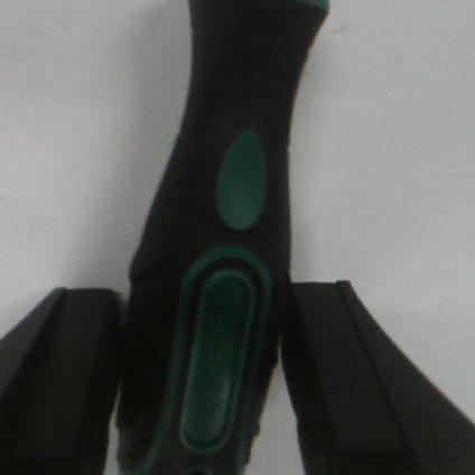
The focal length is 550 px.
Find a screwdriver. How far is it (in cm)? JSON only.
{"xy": [211, 287], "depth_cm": 9.5}
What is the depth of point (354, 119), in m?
0.12
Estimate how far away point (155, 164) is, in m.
0.12
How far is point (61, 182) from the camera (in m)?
0.12
